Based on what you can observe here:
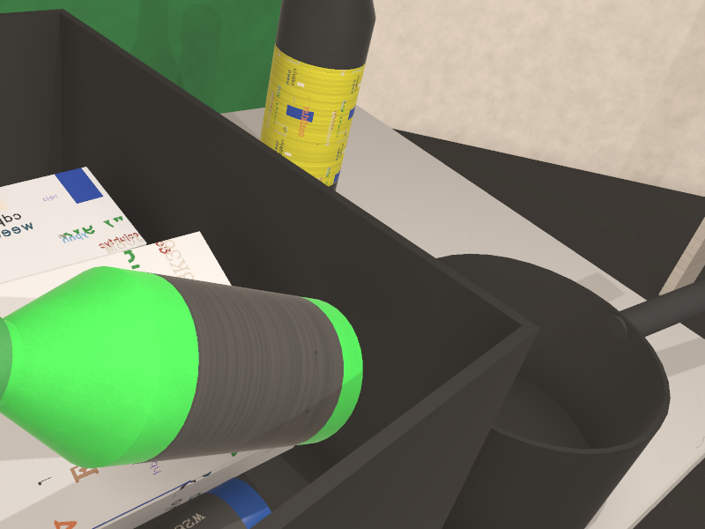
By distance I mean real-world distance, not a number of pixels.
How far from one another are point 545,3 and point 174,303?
102.73 inches

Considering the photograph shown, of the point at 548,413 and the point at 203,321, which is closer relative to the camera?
the point at 203,321

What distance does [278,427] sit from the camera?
280 mm

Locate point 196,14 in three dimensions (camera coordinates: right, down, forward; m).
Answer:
(-0.185, -0.296, 0.842)

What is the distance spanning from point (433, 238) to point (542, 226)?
6.165ft

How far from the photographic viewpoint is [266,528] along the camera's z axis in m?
0.198

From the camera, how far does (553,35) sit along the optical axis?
261.6 centimetres

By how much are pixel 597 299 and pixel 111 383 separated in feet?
1.157

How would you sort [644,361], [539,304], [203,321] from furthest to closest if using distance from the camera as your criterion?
[539,304] → [644,361] → [203,321]

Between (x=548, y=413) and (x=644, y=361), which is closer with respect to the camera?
(x=644, y=361)

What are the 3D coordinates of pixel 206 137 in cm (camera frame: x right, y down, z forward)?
(-8.3, -7.3, 40.6)

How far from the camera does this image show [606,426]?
1.556 ft

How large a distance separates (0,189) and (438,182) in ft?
1.516

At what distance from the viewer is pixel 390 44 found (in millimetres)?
2655

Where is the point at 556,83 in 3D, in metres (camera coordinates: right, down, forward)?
(0.781, -0.693, 2.719)

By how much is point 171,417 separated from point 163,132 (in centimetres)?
24.7

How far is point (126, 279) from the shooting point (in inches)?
9.27

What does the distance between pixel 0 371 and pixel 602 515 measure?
0.382 metres

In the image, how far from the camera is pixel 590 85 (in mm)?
2720

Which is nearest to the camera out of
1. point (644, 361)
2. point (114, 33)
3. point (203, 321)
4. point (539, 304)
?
point (203, 321)

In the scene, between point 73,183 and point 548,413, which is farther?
point 548,413

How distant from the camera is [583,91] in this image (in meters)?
2.733

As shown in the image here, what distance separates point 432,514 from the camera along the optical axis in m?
0.345
